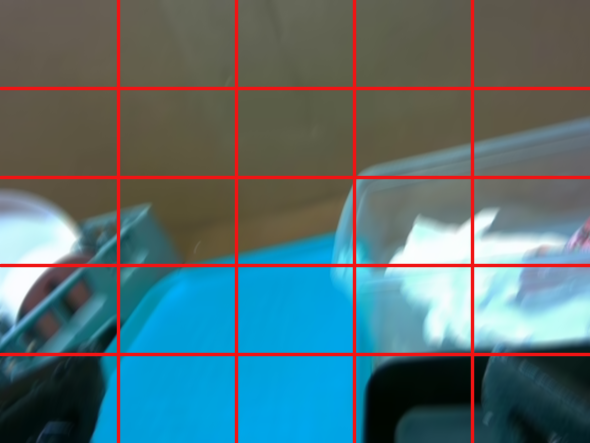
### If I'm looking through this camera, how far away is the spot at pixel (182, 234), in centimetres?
74.5

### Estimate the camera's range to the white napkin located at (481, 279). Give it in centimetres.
23.3

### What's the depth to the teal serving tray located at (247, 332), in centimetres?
41.6

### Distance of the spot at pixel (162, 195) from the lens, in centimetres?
73.2

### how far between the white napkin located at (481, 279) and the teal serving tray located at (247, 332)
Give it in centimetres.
25.5

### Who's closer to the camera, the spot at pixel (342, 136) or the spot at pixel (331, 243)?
spot at pixel (331, 243)

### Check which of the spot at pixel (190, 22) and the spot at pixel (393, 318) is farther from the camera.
spot at pixel (190, 22)

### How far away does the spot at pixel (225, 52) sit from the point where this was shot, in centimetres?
57.2

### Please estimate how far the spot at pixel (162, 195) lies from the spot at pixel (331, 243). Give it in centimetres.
37.9

